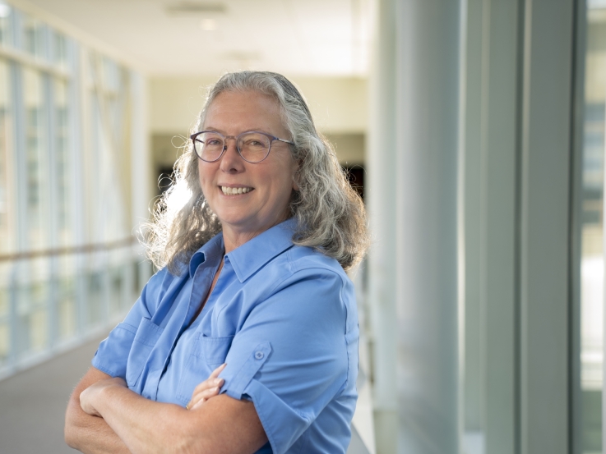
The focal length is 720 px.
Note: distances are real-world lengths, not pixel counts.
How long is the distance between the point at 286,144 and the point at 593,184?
3.87 feet

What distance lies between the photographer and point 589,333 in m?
2.50

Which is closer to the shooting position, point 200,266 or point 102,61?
point 200,266

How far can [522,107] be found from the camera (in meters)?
2.93

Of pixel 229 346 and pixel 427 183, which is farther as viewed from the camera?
pixel 427 183

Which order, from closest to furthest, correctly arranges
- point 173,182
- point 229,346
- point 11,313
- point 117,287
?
1. point 229,346
2. point 173,182
3. point 11,313
4. point 117,287

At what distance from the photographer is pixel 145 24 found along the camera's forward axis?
858 centimetres

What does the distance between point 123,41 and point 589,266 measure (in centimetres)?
840

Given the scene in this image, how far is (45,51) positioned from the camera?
34.0 ft

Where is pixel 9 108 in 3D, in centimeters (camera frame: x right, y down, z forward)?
(-389, -157, 939)

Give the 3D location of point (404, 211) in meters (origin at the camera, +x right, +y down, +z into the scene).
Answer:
(0.44, -0.07, 3.13)

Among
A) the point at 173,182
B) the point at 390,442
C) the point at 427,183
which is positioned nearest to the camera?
the point at 173,182

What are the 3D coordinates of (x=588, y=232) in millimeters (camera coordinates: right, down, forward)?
(964, 20, 2453)

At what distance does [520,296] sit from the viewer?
2.99 metres

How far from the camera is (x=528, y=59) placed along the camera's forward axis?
97.5 inches

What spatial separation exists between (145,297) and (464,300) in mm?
2232

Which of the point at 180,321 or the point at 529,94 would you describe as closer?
the point at 180,321

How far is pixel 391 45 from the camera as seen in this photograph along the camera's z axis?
615 cm

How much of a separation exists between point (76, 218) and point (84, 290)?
2263 mm

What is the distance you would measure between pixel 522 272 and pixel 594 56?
77cm

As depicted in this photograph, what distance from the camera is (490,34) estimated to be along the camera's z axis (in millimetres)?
2883

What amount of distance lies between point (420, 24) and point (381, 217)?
3.13 metres

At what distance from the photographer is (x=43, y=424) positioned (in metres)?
5.36
